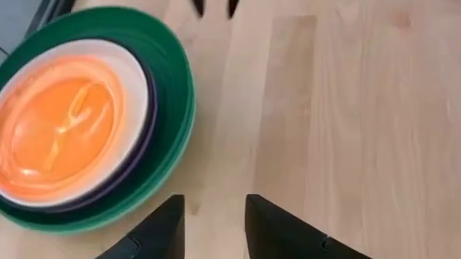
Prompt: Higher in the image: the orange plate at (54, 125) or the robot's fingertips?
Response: The orange plate at (54, 125).

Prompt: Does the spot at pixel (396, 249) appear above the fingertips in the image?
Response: No.

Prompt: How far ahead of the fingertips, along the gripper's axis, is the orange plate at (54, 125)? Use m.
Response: Approximately 0.232 meters.

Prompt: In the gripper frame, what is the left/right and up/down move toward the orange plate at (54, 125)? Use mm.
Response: Left 148 millimeters; down 28 millimeters.

